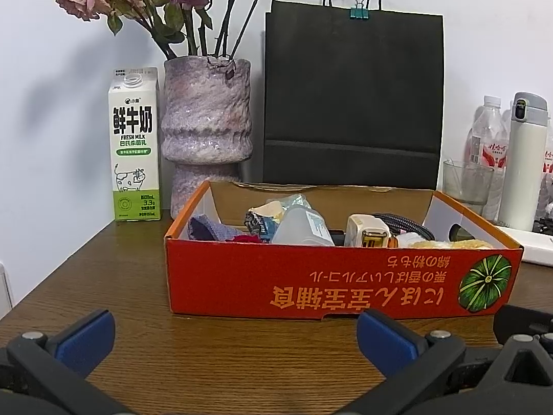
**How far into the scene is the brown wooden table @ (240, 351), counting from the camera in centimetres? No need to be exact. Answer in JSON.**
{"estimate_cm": 28}

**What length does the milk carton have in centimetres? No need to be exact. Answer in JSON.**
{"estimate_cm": 23}

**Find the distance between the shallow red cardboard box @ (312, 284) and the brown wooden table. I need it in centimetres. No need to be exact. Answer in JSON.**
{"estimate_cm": 8}

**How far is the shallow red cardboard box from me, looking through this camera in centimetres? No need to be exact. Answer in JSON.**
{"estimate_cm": 30}

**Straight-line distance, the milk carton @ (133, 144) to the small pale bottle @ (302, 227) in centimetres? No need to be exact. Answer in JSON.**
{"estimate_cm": 31}

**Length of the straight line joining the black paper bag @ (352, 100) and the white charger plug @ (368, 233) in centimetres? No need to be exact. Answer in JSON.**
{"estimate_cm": 23}

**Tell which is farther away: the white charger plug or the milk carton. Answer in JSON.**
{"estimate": "milk carton"}

